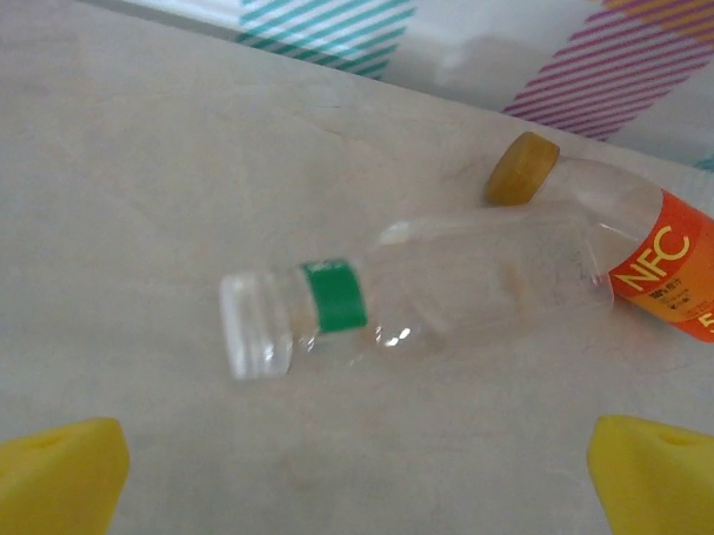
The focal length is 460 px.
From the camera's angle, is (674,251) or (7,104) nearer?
(7,104)

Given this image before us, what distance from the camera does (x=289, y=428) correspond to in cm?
19.4

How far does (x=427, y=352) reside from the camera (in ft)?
0.741

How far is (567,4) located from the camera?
235 mm

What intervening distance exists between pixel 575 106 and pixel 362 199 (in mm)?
169

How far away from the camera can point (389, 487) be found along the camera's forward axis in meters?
0.199

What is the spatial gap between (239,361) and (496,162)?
19.9 centimetres

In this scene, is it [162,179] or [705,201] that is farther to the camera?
[705,201]

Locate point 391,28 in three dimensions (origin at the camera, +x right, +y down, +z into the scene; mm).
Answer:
(19, -131, 251)

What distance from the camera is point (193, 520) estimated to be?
17.3 cm

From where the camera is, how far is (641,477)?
0.079 meters

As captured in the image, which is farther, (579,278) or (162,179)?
(579,278)

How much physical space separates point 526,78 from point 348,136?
0.396 feet

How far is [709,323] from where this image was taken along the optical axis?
239mm

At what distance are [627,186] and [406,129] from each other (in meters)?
0.121

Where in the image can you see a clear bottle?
(453, 282)

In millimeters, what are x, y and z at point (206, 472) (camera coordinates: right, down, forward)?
(-59, 80, 179)

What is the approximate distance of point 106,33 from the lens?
22.7cm
